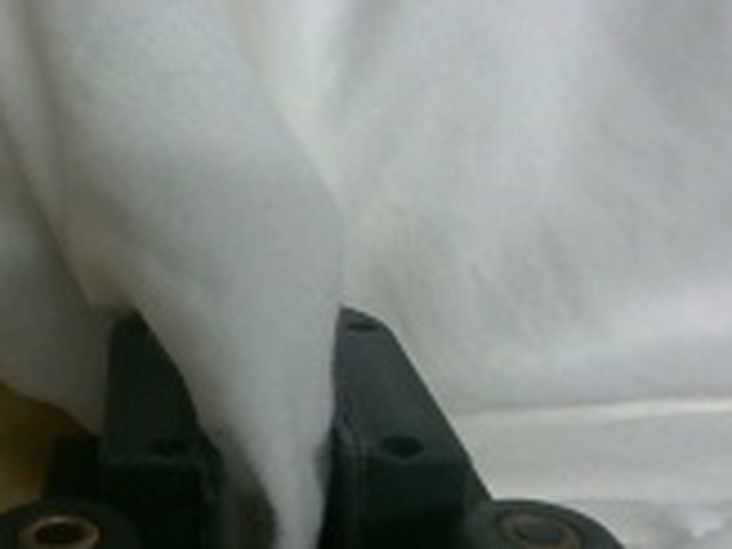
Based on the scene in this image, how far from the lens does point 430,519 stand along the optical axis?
0.080 metres

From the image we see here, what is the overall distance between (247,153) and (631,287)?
0.292 ft

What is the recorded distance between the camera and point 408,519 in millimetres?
80

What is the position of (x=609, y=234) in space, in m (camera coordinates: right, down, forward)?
(0.038, -0.006, 0.169)

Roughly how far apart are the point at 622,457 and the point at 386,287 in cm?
4.2

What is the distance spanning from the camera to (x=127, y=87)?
91 millimetres

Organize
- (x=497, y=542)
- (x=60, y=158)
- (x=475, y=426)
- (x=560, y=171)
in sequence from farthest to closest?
(x=560, y=171) > (x=475, y=426) > (x=60, y=158) > (x=497, y=542)

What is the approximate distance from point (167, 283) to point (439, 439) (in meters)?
0.028

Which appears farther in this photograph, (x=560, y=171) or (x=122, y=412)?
(x=560, y=171)

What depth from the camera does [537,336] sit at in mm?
150

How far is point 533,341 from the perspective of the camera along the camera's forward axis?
0.490 feet

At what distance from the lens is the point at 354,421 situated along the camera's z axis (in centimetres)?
8.4

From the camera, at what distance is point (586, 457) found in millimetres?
146

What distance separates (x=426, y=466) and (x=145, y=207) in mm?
34

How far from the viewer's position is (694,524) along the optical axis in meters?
0.150

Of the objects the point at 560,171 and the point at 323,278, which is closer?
the point at 323,278

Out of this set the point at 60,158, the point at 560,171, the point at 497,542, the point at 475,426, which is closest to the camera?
the point at 497,542

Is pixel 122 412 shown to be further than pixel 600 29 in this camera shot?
No

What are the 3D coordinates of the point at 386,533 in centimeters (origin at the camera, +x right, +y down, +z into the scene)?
(0.1, 2.1, 7.9)

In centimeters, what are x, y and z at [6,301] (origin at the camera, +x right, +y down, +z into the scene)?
(-3.7, 0.3, 9.5)

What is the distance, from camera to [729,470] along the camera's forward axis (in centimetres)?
15.6

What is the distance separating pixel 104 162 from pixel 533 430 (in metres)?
0.079

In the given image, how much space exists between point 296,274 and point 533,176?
0.082 m
